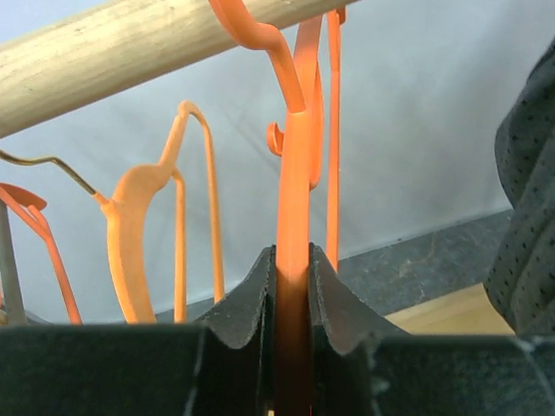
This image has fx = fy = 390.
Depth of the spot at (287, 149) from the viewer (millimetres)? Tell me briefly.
The depth is 140 millimeters.
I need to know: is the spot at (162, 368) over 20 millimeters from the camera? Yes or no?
Yes.
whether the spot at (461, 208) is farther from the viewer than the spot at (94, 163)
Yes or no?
Yes.
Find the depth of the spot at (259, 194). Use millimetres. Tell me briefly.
587 millimeters.
